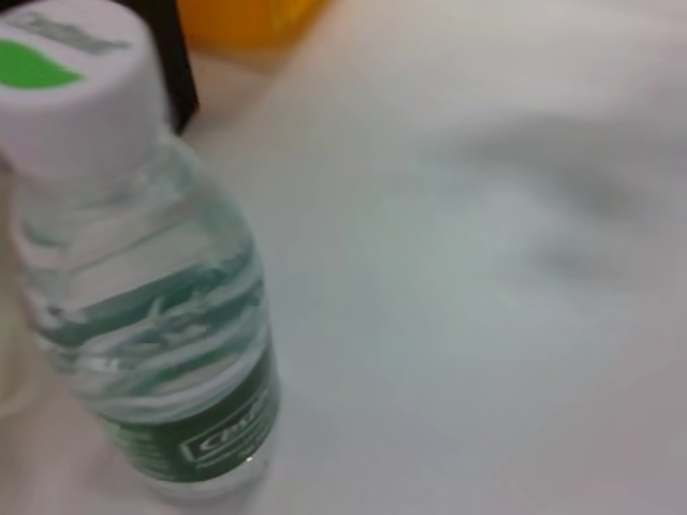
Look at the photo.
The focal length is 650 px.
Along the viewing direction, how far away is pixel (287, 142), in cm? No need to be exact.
36 centimetres

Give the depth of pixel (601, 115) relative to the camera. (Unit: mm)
369 millimetres

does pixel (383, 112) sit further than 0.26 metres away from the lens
Yes

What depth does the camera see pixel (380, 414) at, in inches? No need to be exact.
10 inches

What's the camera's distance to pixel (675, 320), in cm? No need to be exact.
29 centimetres

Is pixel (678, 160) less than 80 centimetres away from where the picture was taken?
Yes

